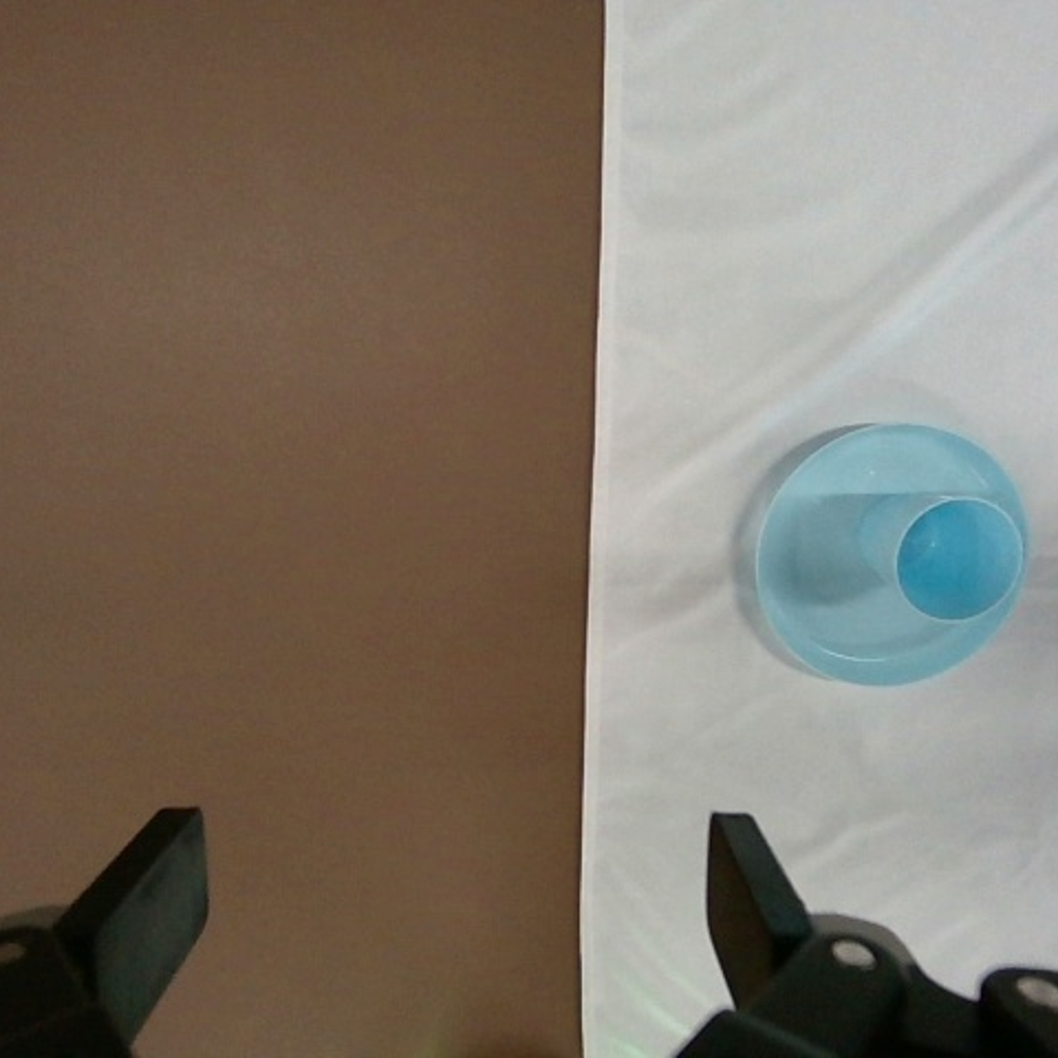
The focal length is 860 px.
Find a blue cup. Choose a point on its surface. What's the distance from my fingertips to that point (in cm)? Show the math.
Where the fingertips would meet: pixel (455, 861), depth ≈ 16.4 cm
Blue cup: pixel (957, 558), depth ≈ 54.6 cm
Ahead = object depth - fingertip depth = 54.6 - 16.4 = 38.2 cm
Right of the fingertips ≈ 29.9 cm
Down from the fingertips ≈ -4.9 cm
Total distance = √(ahead² + right² + down²) = √(38.2² + 29.9² + (-4.9)²) = 48.8 cm
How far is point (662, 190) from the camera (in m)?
0.548
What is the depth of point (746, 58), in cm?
53.1
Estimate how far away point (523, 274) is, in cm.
56.1
